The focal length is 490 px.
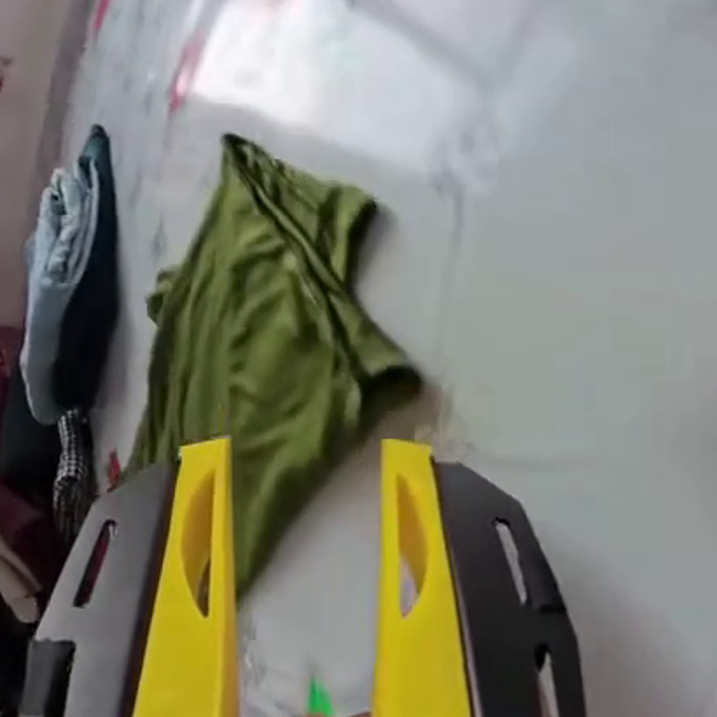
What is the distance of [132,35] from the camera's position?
60.6cm

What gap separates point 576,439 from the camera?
5.16 inches

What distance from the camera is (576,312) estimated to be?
13.6 cm

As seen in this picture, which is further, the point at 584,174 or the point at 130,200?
the point at 130,200

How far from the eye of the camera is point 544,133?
14.6cm

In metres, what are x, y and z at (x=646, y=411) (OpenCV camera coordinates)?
(0.075, 0.011, 0.117)

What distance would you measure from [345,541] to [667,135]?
182 millimetres

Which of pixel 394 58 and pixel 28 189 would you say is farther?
pixel 28 189

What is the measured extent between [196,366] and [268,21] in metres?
0.231

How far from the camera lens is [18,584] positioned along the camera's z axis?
0.588 metres

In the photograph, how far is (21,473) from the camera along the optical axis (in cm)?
58.8

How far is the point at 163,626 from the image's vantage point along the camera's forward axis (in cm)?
6.4

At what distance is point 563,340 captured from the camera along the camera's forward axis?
138mm

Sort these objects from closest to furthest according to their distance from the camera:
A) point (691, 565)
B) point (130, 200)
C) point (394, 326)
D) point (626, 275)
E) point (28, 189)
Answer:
point (691, 565) < point (626, 275) < point (394, 326) < point (130, 200) < point (28, 189)

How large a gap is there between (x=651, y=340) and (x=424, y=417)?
0.082 metres

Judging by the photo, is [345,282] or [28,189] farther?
[28,189]

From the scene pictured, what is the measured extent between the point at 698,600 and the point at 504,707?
0.246 ft

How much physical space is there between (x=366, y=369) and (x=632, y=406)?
93 millimetres

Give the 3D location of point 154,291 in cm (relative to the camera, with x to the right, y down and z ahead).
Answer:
(-16.6, -6.1, 38.7)

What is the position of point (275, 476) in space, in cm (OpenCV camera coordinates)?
(-3.8, 5.4, 21.9)

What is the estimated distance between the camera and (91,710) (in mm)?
50

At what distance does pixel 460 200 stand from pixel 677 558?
0.421 ft

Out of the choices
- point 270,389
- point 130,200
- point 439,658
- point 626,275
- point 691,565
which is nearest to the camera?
point 439,658
